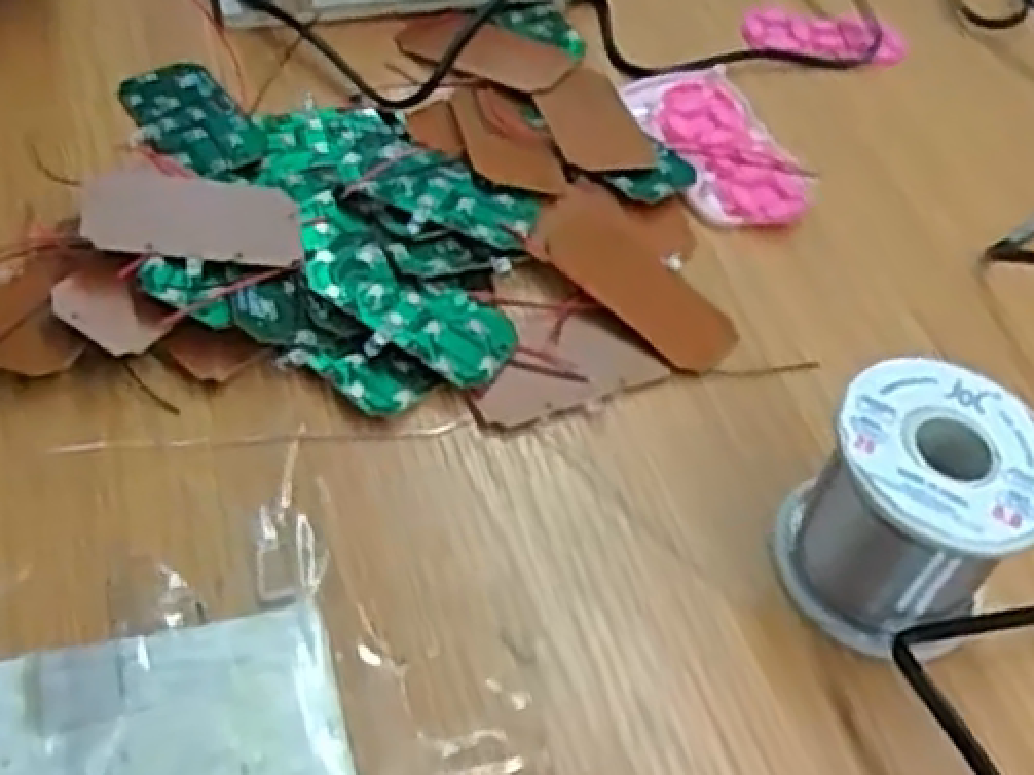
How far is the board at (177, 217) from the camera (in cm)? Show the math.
Edge pixels: (80, 203), (301, 226)
Real size ≈ 7.7 cm
Size in pixels = √((301 - 80)² + (226 - 203)²) = 222 px
Focal length ≈ 1270 px
Distance = focal length × real size / size in pixels = 1270 × 7.7 / 222 = 44.0 cm
